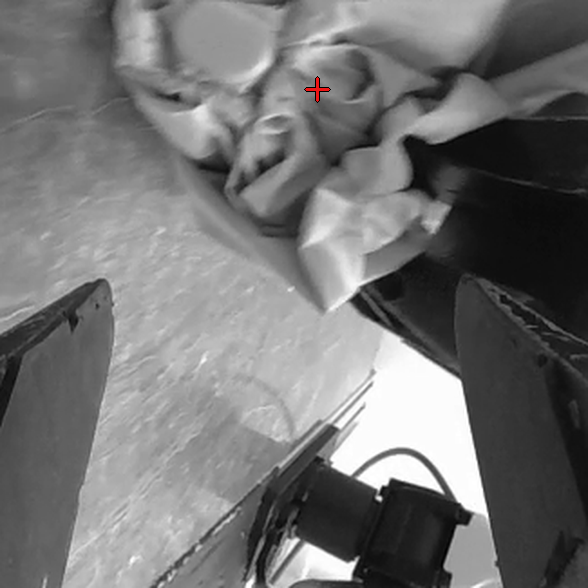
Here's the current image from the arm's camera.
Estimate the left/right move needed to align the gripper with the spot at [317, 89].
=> Seen from the wrist camera, the spot at [317, 89] is offset from the fingertips by 0.8 cm to the right.
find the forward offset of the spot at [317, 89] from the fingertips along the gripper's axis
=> The along-axis distance from the fingertips to the spot at [317, 89] works out to 3.6 cm.
